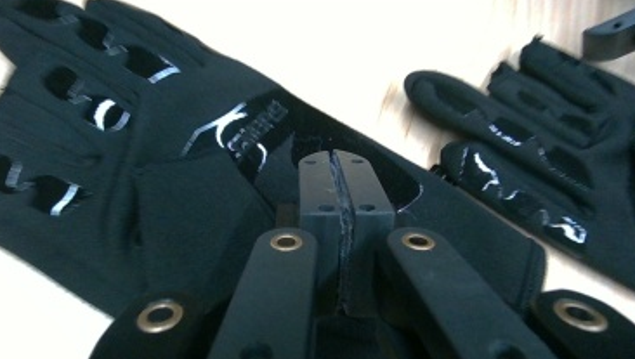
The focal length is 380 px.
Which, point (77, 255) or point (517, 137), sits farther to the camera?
point (517, 137)

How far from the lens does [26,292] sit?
0.11 metres

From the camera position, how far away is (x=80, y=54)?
0.13 meters

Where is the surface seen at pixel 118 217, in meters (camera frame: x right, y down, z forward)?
(-0.059, 0.011, 0.109)

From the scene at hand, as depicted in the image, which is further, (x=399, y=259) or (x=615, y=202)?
(x=615, y=202)

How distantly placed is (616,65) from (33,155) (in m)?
0.27

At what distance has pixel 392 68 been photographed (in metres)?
0.18

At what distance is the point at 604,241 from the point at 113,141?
173 millimetres

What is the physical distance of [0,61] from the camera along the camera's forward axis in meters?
0.14

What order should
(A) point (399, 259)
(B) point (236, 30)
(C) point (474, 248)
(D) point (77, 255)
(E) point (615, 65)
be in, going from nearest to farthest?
(A) point (399, 259) → (D) point (77, 255) → (C) point (474, 248) → (B) point (236, 30) → (E) point (615, 65)

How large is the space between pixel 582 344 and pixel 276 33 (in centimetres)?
16.2

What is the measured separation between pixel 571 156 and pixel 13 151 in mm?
191

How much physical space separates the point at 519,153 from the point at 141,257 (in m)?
0.13

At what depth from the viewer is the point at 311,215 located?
83mm

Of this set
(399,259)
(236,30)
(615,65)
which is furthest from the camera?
(615,65)

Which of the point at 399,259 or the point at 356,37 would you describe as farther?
the point at 356,37

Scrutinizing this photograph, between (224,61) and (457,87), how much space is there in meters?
0.09

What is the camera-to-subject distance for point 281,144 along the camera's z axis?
5.23 inches

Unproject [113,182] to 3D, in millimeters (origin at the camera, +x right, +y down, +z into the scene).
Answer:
(-62, 1, 113)

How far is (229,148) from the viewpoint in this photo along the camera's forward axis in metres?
0.13

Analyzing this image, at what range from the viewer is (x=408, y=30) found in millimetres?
190

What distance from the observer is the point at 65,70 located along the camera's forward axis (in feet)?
0.42

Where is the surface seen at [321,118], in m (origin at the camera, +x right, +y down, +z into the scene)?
(0.002, -0.023, 0.144)
